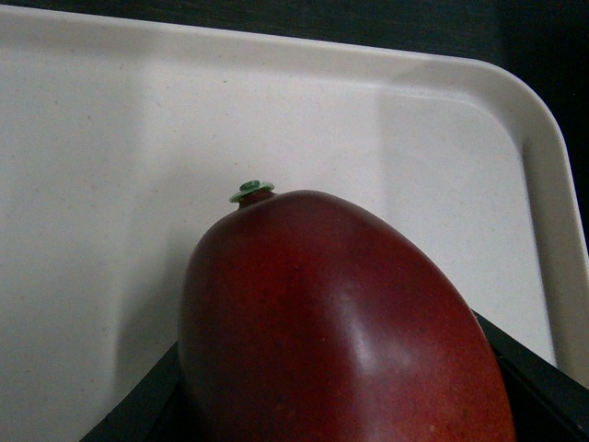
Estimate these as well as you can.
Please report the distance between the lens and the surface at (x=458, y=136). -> About 0.133 m.
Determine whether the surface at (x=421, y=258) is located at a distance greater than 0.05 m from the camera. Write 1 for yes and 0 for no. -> 1
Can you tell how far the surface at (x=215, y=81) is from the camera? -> About 0.121 m.
